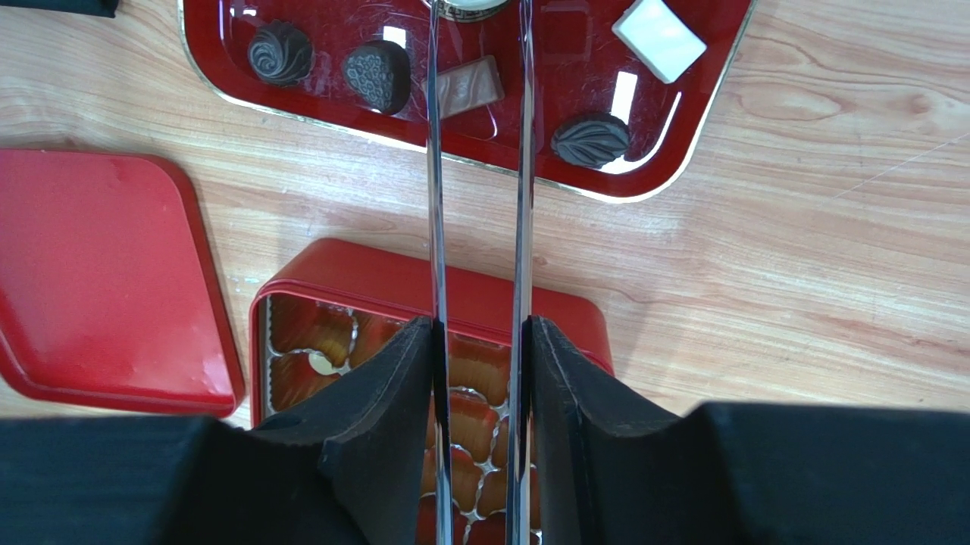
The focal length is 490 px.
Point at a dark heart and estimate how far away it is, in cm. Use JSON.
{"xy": [377, 75], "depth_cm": 22.1}
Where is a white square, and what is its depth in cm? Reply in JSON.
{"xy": [658, 38], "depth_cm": 20.0}
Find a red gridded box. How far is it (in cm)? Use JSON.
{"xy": [342, 272], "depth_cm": 24.7}
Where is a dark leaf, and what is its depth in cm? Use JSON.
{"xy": [591, 138], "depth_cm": 22.1}
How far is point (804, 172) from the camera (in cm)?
23.2
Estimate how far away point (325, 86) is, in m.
0.24
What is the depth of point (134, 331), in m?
0.33
